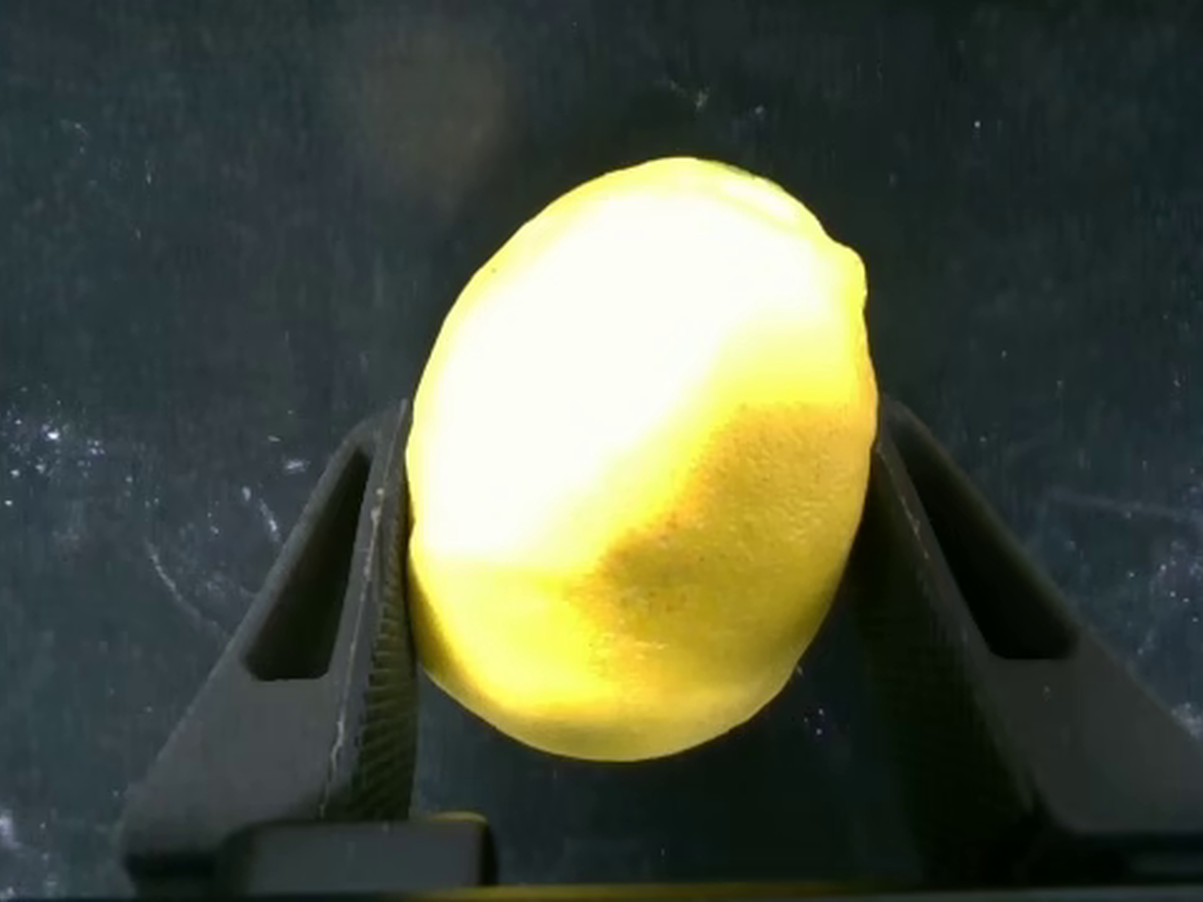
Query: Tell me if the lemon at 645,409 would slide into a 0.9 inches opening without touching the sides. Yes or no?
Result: no
